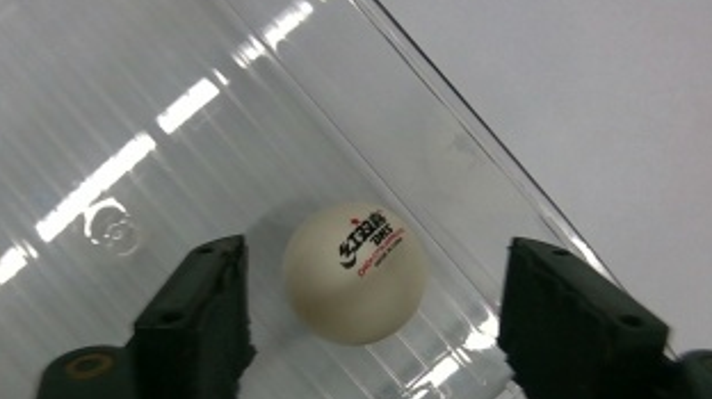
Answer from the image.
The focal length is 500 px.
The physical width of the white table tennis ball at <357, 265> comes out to 4.0 cm.
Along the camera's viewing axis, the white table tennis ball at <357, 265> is 13.5 cm out.
